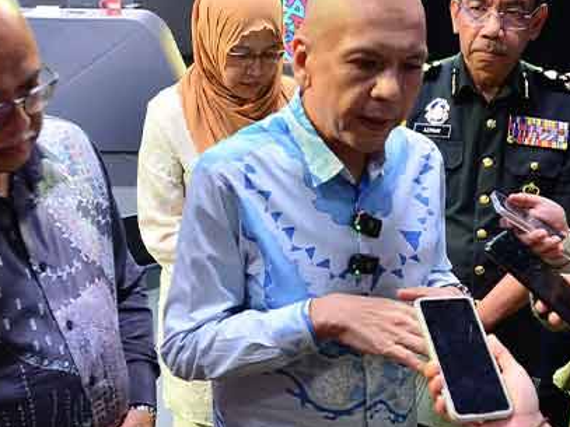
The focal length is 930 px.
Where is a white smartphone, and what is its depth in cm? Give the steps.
Position in the image: (464, 359)
Endpoints: (437, 296), (488, 419)
Span in the image = sqrt((488 - 437)^2 + (419 - 296)^2) = 133 px
Physical span ≈ 15.9 cm
Depth = focal length * physical span / span in the image = 930 * 15.9 / 133 = 111.2 cm
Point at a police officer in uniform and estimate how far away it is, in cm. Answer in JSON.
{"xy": [488, 158], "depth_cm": 188.6}
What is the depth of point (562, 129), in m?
1.895
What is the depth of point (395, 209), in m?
1.271
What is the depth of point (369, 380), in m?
1.261
